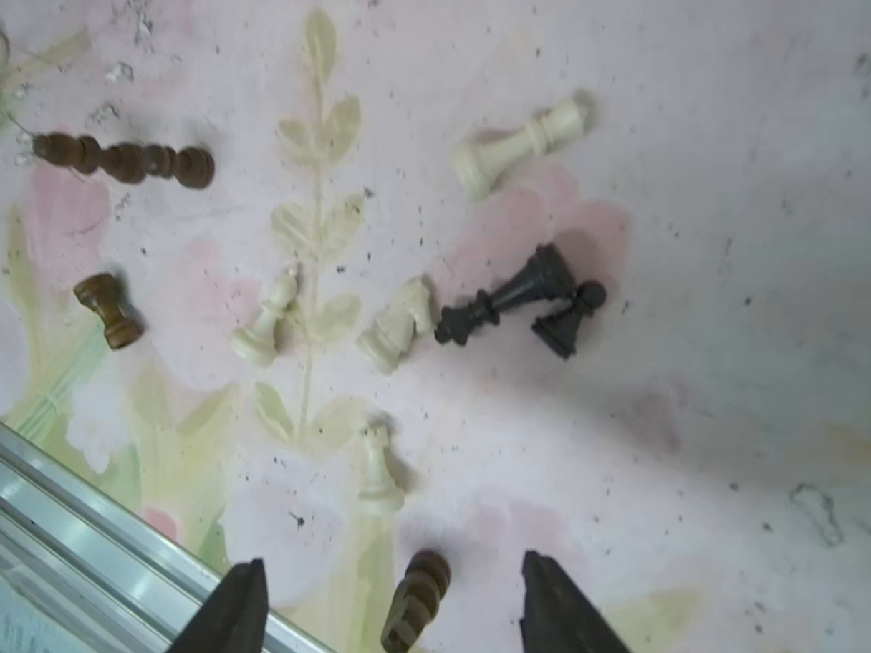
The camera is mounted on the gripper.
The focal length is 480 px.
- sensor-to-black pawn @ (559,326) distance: 0.149 metres.
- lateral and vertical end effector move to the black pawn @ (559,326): Right: 0.052 metres, then up: 0.018 metres.
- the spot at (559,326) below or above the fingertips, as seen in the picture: Above.
